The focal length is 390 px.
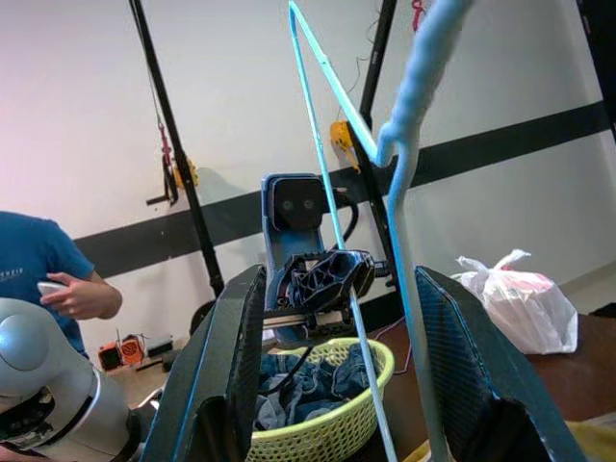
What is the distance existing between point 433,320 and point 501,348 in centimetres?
1.8

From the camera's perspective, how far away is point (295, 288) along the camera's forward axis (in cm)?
22.0

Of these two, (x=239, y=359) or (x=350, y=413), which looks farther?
(x=350, y=413)

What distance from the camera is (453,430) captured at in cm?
7.8

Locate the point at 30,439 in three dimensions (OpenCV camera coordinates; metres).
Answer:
(-0.170, 0.133, 0.243)

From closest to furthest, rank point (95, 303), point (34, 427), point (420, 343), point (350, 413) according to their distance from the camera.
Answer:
point (420, 343) → point (34, 427) → point (350, 413) → point (95, 303)

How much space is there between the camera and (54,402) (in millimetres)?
254

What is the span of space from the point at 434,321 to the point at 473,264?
67.6 centimetres

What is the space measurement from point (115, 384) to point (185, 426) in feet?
0.965

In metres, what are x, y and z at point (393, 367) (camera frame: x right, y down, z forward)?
(0.114, 0.191, 0.518)

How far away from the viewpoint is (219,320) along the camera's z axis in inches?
3.20

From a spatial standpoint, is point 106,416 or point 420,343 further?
point 106,416

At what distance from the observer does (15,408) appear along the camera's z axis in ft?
0.790

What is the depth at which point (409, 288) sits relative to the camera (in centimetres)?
8.9

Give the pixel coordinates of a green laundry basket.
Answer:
(318, 404)

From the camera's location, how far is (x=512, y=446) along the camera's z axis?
6.6 centimetres

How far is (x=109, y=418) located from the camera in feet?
0.920

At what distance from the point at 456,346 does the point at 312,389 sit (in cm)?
54.6
